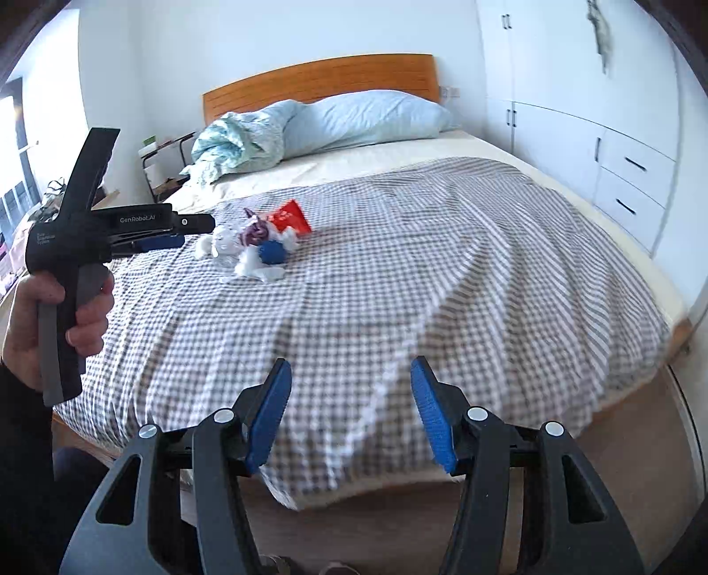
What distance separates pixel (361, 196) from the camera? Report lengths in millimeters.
687 millimeters

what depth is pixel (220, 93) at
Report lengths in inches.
57.0 inches

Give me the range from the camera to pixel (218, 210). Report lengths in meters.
0.778 meters

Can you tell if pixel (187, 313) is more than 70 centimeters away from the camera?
No

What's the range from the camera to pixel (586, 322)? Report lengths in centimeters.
27.7 centimeters

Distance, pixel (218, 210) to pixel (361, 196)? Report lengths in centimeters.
46.3 centimeters

